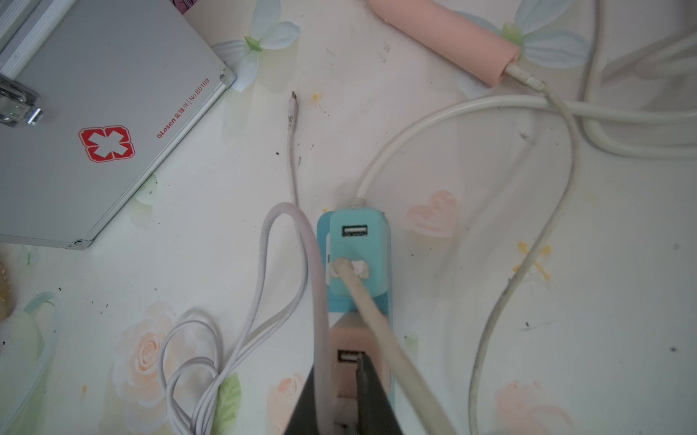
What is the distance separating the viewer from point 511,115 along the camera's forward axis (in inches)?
7.16

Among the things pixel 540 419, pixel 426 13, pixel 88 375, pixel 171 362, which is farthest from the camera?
pixel 88 375

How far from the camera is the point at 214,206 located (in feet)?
0.800

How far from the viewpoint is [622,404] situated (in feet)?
0.458

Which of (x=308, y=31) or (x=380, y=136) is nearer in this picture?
(x=380, y=136)

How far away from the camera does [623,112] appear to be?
0.157 m

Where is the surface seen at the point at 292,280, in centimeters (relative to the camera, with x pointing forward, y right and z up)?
(20.8, -4.2, -4.2)

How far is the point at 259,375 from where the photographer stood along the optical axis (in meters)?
0.202

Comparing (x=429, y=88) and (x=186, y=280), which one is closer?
(x=429, y=88)

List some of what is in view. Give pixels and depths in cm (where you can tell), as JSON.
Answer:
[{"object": "cord", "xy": [528, 77]}, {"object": "electric toothbrush", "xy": [444, 34], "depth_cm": 18.8}]

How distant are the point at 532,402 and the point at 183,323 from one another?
0.908 feet

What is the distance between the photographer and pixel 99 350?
0.255 meters

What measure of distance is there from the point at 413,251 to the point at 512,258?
0.065 metres

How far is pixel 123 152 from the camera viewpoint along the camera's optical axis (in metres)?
0.235

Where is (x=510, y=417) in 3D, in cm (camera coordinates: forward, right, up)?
(15.3, 10.6, -11.1)

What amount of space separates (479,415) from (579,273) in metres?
0.107

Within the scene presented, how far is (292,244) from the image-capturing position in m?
0.214

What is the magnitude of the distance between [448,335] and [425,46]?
21.9 cm
